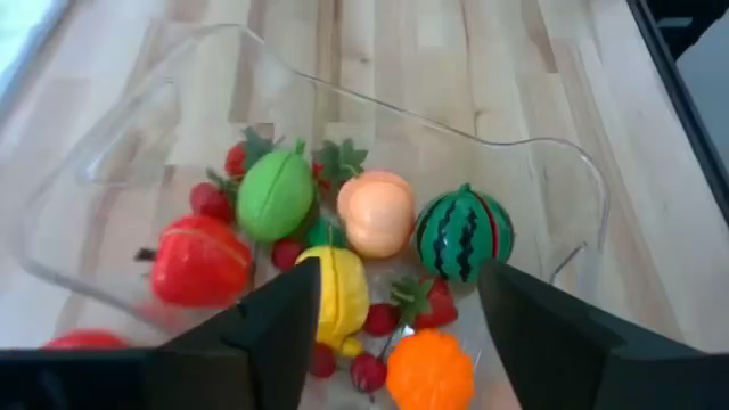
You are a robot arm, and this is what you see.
[request] If the Produce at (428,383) and the red tomato at (84,337) traded places, would the Produce then be on the right or left of the red tomato at (84,337) in the photo?
[reply] left
[request] Suppose the Produce leans over sideways onto the red tomato at (84,337). Which side of the Produce should be propped, left or right, camera's view?
[reply] left
